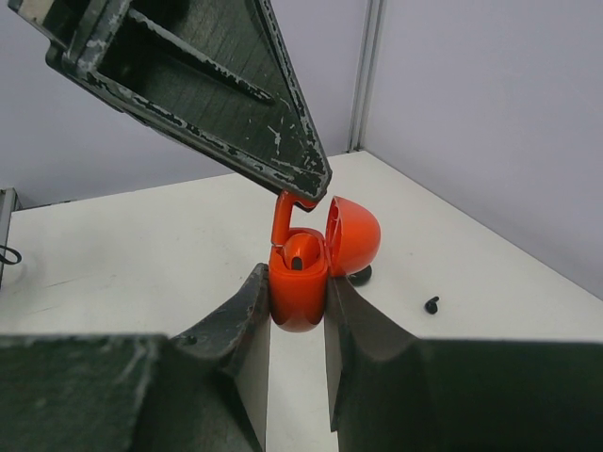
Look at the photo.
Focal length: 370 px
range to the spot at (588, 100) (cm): 48
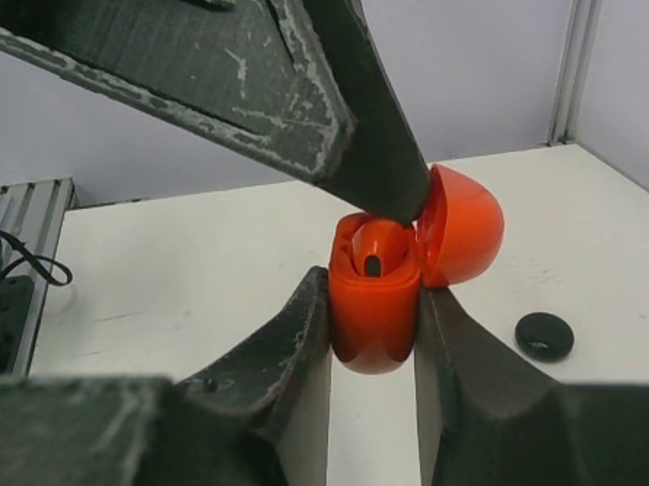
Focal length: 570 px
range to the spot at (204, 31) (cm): 10
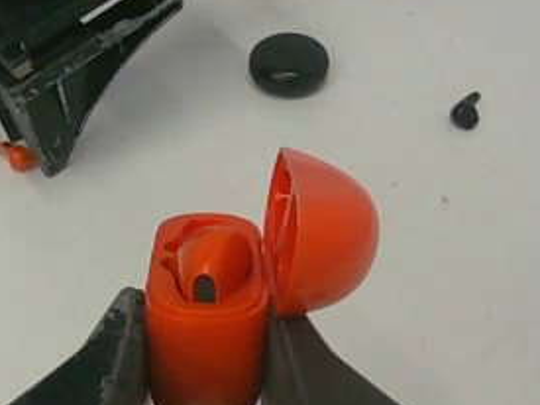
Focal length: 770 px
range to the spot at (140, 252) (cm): 38
